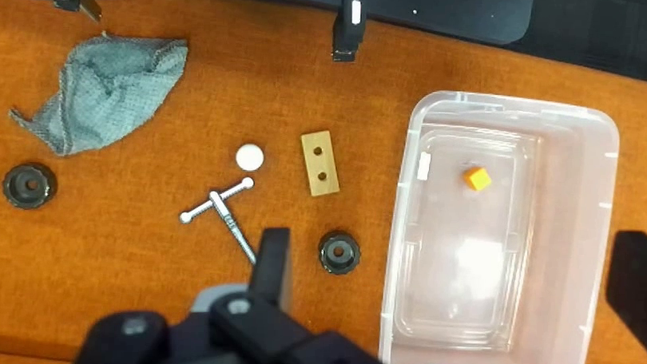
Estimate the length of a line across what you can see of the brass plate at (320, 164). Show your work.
Real span ≈ 8.8 cm
Edge pixels: (314, 132), (325, 195)
Span in the image = √((325 − 314)² + (195 − 132)²) = 64 px
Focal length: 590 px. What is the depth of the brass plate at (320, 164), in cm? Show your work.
Depth = focal length × real span / span in the image = 590 × 8.8 / 64 = 81.1 cm
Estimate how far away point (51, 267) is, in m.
0.802
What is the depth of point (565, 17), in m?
1.331
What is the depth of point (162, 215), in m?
0.809
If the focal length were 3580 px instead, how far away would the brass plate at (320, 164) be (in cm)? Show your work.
Depth = focal length × real span / span in the image = 3580 × 8.8 / 64 = 492.3 cm
